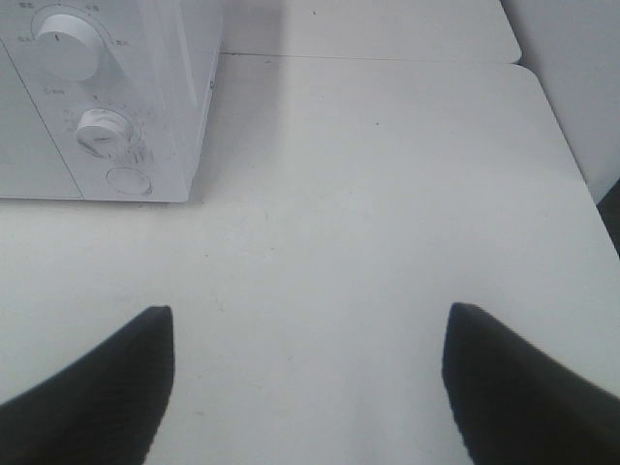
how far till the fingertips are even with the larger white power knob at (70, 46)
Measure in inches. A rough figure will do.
8 inches.
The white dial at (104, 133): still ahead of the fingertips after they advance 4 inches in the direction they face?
Yes.
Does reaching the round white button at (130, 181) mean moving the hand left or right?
Left.
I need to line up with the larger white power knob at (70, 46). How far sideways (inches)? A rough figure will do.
5 inches left.
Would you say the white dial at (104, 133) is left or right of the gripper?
Left.
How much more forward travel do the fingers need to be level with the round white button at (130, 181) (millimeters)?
300 millimeters.
